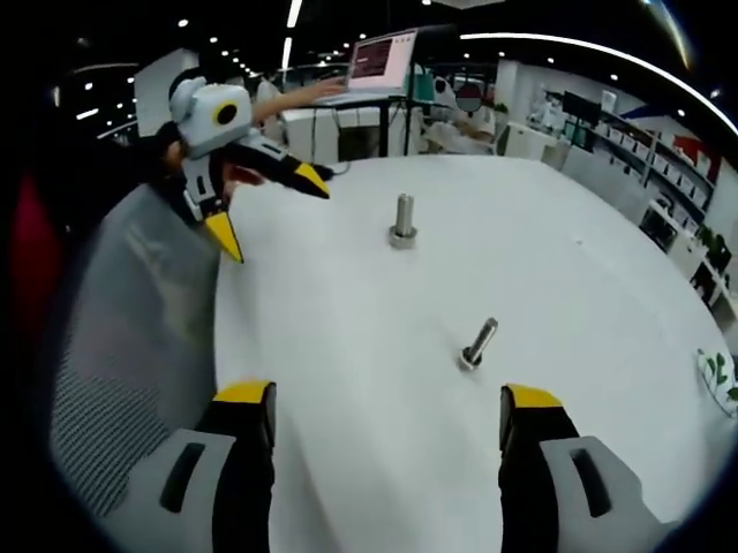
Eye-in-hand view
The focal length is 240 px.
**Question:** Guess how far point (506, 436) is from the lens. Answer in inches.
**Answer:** Roughly 2.5 in from the viewpoint.

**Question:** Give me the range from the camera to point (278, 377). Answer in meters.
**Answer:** Around 0.182 m.

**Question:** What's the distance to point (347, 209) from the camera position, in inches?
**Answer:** Point (347, 209) sits about 15.1 in away.

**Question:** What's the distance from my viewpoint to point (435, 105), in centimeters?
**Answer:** Depth: 149.9 cm.

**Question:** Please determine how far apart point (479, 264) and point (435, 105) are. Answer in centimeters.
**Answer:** ~183.4 cm

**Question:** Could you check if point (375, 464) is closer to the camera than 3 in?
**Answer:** no

